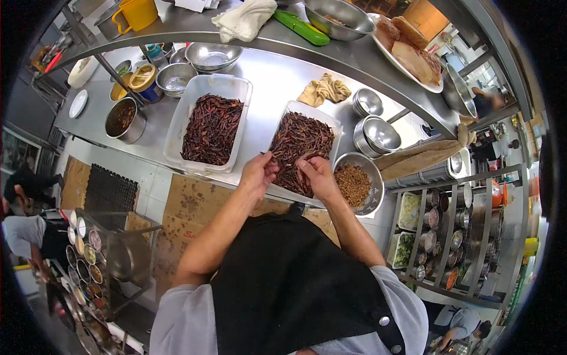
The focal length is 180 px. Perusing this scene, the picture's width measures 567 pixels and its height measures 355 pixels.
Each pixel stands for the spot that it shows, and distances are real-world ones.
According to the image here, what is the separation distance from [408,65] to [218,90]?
61.8 cm

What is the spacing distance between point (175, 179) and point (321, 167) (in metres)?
1.533

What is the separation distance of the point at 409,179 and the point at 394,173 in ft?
3.419

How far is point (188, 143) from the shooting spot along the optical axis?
1.927 feet

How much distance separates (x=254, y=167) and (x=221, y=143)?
22.1cm

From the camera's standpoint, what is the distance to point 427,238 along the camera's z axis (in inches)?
41.21

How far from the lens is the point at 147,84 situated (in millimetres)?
555

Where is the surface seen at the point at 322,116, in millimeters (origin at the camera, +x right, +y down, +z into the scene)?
(196, -258, 722)

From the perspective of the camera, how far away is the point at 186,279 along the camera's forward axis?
0.342 metres

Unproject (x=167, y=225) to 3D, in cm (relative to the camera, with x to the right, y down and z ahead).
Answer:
(-103.0, 45.5, 144.9)

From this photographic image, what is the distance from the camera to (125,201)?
1455mm

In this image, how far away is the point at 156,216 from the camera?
145.0cm

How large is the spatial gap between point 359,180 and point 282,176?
0.326 meters

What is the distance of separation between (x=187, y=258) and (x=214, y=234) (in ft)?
0.292

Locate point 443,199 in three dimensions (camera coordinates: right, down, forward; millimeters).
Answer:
(1468, 191, 1064)

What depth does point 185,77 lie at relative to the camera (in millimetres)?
662

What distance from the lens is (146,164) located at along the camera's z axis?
1487 mm

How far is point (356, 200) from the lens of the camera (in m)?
0.690
